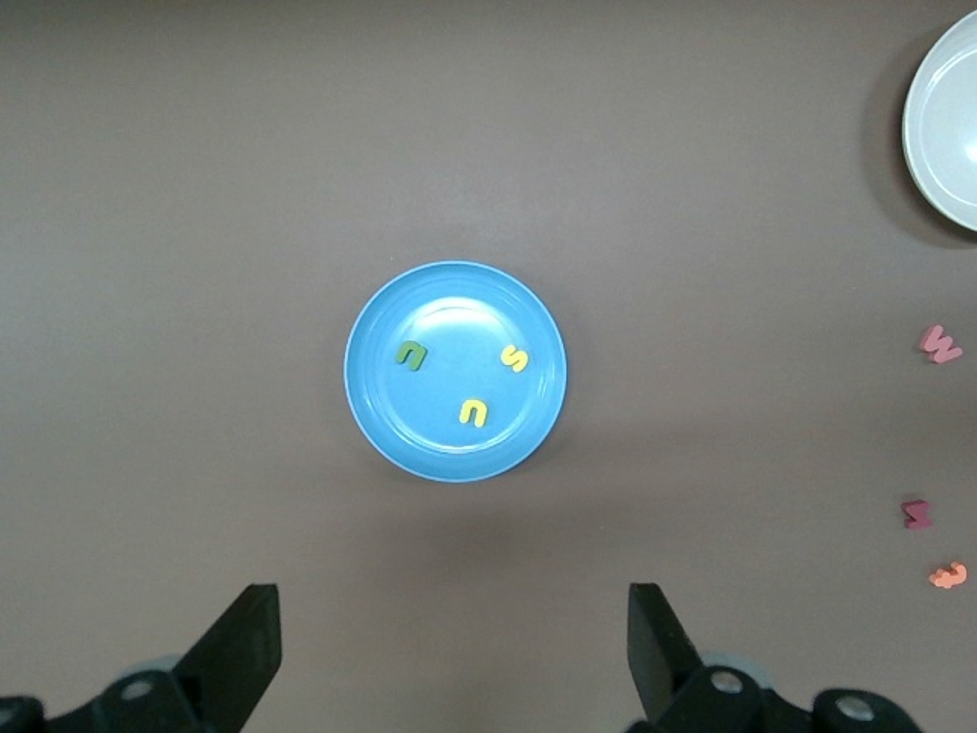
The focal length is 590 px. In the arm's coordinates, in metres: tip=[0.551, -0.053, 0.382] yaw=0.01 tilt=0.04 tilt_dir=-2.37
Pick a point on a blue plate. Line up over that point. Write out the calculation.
Blue plate: at (455, 358)
Where the gripper would land: (495, 391)
Error right in the image ≈ -0.036 m
Error up in the image ≈ 0.031 m
Image right, in the arm's axes = (cos(yaw), sin(yaw)) = (cos(0.01), sin(0.01)) = (1.000, 0.010)
Image up, in the arm's axes = (-sin(yaw), cos(yaw)) = (-0.010, 1.000)
Move = error right · image right + error up · image up = -0.036 · (1.000, 0.010) + 0.031 · (-0.010, 1.000) = (-0.036, 0.031) m
New position = tip + move = (0.551, -0.053) + (-0.036, 0.031) = (0.515, -0.022) m
Length of the move = √((-0.036)² + 0.031²) = 0.048 m
Lined up to begin with (within 0.02 m)? 0.048 ≥ 0.02, so no
